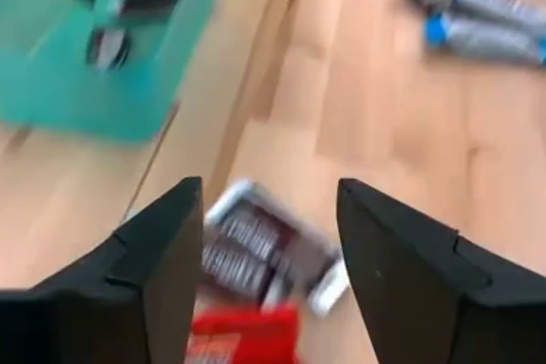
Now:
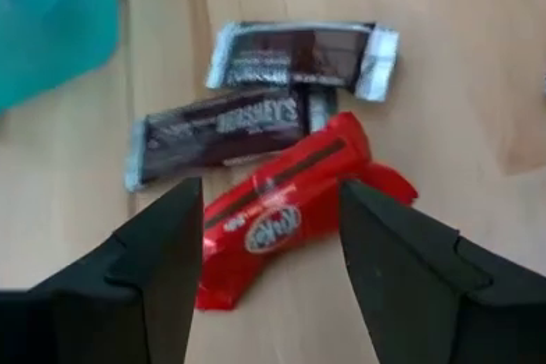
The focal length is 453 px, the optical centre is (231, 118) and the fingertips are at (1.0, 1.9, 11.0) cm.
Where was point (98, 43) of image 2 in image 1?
[143, 125]
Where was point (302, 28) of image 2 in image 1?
[291, 225]
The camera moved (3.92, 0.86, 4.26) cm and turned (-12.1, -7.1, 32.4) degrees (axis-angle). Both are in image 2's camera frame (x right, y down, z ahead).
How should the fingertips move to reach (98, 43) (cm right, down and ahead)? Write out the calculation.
In image 1: (143, 125)
Lens distortion: small
Corrected for the turn = (143, 125) rotated by (12.1, 7.1, -32.4) degrees = (188, 65)
Disparity in x = 188 - 98 = 90 px
Pixels from centre = 188 - 231 = -43 px
Depth = (focal length · move right - pixels from centre · move ahead) / disparity = (453 · 3.92 - (-43) · 4.26) / 90 = (1775.76 - (-183.18)) / 90 = 1958.94 / 90 = 21.8 cm
Right of the camera = (x - centre x) · depth / focal length = (98 - 231) · 21.8 / 453 = -6.4 cm
Down from the camera = (y - centre y) · depth / focal length = (43 - 118) · 21.8 / 453 = -3.6 cm
Offset = (right, down, depth) - fingertips = (-6.4, -3.6, 21.8) - (1.0, 1.9, 11.0) = (-7.4, -5.5, 10.8) cm
Between the fingers? no
